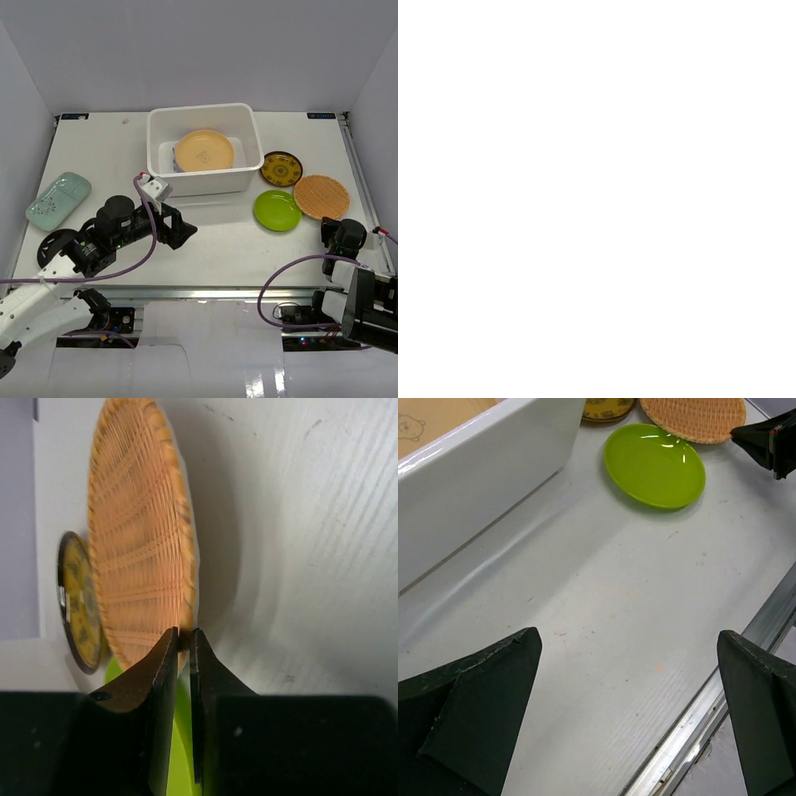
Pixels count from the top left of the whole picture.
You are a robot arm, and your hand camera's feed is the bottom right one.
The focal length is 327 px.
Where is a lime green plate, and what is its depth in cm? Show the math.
Location: (656, 465)
Endpoints: (605, 442), (701, 492)
Size in the image = √((701 − 605)² + (492 − 442)²) = 108 px
Real size ≈ 15.3 cm
Depth = focal length × real size ÷ size in the image = 327 × 15.3 ÷ 108 = 46.3 cm
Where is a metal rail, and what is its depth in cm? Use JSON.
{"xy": [770, 622], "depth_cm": 44.1}
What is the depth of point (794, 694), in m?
0.076
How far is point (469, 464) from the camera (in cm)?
24.8
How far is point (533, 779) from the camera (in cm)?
30.6
